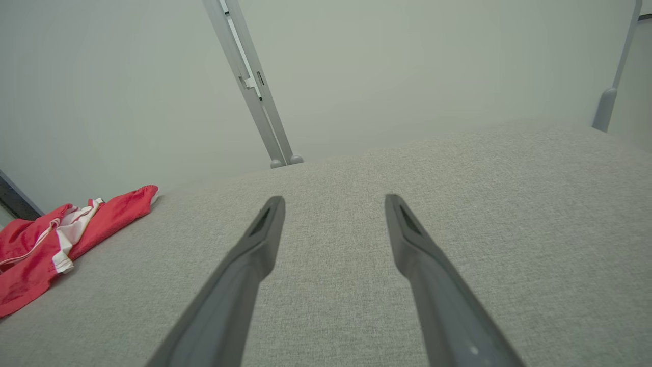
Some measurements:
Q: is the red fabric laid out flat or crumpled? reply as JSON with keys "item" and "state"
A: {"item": "red fabric", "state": "crumpled"}
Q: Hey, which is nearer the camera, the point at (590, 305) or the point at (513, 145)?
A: the point at (590, 305)
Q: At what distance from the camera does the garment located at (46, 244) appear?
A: 14.0 in
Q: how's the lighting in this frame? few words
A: Fairly even, no harsh shadows
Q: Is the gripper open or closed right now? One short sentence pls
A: The gripper is open.
